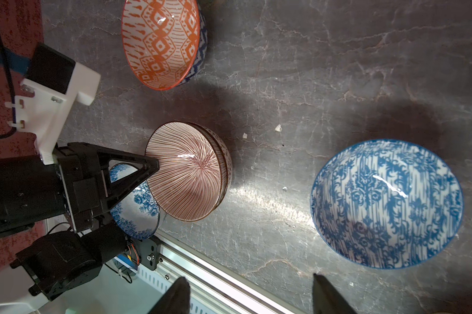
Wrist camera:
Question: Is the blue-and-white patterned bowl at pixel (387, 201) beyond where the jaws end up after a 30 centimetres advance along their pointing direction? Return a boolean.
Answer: False

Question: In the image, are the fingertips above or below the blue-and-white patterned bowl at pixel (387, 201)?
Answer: Below.

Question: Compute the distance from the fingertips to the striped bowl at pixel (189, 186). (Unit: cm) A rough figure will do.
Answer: 21 centimetres.

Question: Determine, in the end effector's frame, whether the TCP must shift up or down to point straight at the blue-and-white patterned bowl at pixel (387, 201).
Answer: Down.

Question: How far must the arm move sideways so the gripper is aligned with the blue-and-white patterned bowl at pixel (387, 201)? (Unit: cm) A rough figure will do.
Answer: Right: 15 centimetres.

